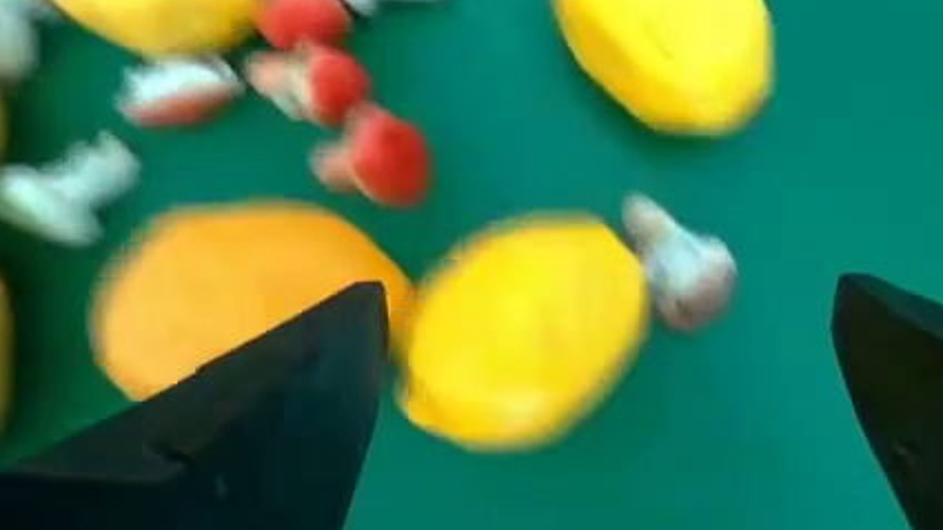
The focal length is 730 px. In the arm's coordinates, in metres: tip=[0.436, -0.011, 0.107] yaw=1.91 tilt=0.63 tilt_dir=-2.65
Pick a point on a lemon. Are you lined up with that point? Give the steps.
Lemon: at (522, 327)
Where the gripper would land if lowered vertically: (606, 351)
Offset right in the image ~ -0.021 m
Offset up in the image ~ 0.005 m
Image right, in the arm's axes = (cos(yaw), sin(yaw)) = (cos(1.91), sin(1.91)) = (-0.333, 0.943)
Image up, in the arm's axes = (-sin(yaw), cos(yaw)) = (-0.943, -0.333)
Move = offset right * image right + offset up * image up = -0.021 * (-0.333, 0.943) + 0.005 * (-0.943, -0.333) = (0.002, -0.021) m
Target = tip + move = (0.436, -0.011) + (0.002, -0.021) = (0.438, -0.032) m
Length of the move = sqrt(0.002**2 + (-0.021)**2) = 0.021 m
Lined up (within 0.02 m)? 0.021 >= 0.02, so no
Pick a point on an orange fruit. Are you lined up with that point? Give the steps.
Orange fruit: at (245, 291)
Where the gripper would land if lowered vertically: (606, 351)
Offset right in the image ~ -0.095 m
Offset up in the image ~ 0.016 m
Image right, in the arm's axes = (cos(yaw), sin(yaw)) = (cos(1.91), sin(1.91)) = (-0.333, 0.943)
Image up, in the arm's axes = (-sin(yaw), cos(yaw)) = (-0.943, -0.333)
Move = offset right * image right + offset up * image up = -0.095 * (-0.333, 0.943) + 0.016 * (-0.943, -0.333) = (0.017, -0.095) m
Target = tip + move = (0.436, -0.011) + (0.017, -0.095) = (0.453, -0.106) m
Length of the move = sqrt(0.017**2 + (-0.095)**2) = 0.097 m
Lined up (within 0.02 m)? 0.097 >= 0.02, so no
